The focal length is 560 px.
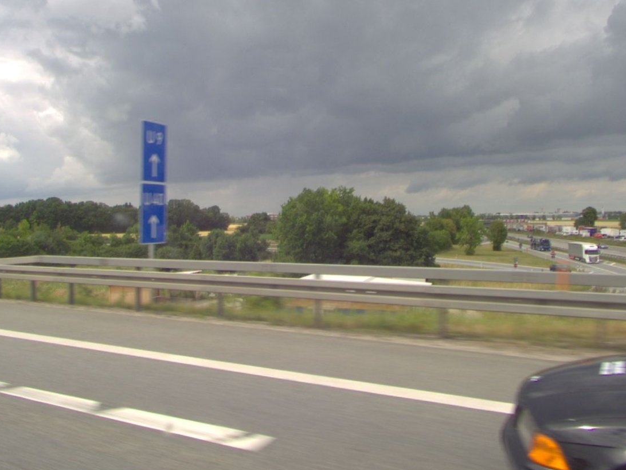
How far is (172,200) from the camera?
12.2 metres

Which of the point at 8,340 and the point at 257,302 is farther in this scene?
the point at 257,302

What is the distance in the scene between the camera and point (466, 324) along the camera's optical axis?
31.4 ft

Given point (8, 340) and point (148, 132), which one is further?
point (148, 132)

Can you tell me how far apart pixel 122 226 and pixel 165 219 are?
1018mm

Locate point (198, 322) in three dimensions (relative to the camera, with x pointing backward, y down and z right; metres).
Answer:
(-9.19, 1.38, -1.91)

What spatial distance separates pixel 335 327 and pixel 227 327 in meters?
1.74

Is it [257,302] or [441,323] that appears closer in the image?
[441,323]

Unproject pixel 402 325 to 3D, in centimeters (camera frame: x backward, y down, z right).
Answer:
(-941, 140, 144)

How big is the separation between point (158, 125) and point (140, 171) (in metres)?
1.21

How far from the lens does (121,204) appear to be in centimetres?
1163

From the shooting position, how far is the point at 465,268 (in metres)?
8.25

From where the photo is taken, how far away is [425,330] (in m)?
9.11

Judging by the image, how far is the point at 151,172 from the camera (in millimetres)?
11706

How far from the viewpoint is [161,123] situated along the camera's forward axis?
12.0m

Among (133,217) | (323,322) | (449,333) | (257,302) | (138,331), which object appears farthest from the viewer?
(257,302)

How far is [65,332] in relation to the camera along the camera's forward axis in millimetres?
7906

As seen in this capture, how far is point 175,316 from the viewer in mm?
10221

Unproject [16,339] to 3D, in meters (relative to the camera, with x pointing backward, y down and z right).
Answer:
(-7.37, 1.38, -4.07)

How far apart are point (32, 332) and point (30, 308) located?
2.91m

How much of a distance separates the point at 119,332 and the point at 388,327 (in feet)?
13.9

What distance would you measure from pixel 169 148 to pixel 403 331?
6.33m

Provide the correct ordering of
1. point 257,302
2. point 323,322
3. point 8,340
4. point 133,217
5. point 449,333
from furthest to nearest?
point 257,302 > point 133,217 > point 323,322 > point 449,333 > point 8,340
